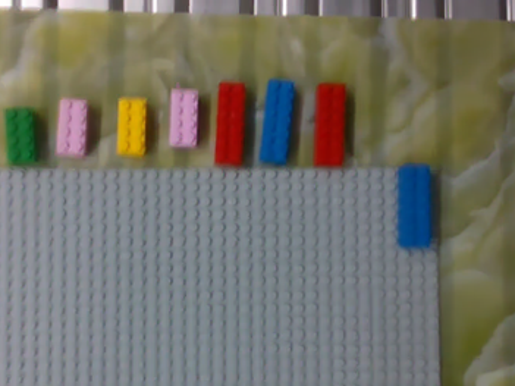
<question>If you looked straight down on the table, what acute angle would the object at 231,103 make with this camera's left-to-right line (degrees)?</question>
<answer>88°</answer>
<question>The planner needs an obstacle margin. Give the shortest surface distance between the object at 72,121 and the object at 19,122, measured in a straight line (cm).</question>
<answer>1.1 cm</answer>
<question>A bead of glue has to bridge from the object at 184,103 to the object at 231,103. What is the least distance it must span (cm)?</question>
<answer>1.2 cm</answer>
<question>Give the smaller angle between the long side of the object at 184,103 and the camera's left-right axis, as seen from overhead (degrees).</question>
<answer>90°</answer>
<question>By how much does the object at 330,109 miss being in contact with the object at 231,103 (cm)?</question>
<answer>4.0 cm</answer>
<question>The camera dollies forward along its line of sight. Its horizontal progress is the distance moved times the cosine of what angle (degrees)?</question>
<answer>81°</answer>
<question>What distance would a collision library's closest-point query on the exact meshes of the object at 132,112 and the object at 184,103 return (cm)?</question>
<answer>1.3 cm</answer>
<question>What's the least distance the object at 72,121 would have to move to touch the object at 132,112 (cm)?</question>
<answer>1.7 cm</answer>
